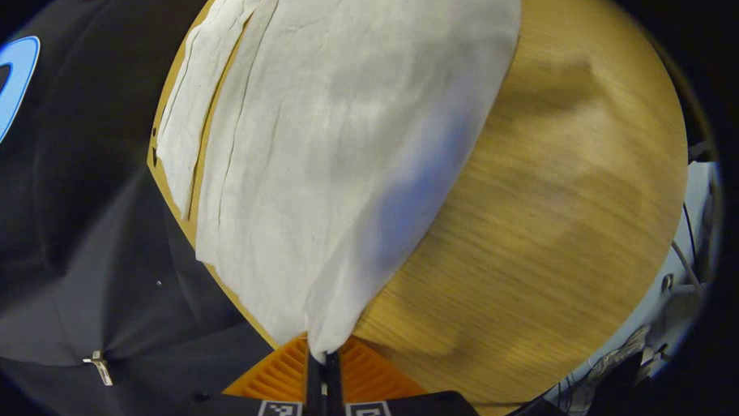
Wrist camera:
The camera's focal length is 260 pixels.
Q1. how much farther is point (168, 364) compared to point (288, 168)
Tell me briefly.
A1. by 6.3 in

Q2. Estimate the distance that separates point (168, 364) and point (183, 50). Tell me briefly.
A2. I'd say 29.7 in.

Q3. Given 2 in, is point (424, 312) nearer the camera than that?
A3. nope

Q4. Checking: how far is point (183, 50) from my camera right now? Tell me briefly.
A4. That's 13.8 in.

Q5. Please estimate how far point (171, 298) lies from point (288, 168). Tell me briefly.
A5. approx 20.8 in

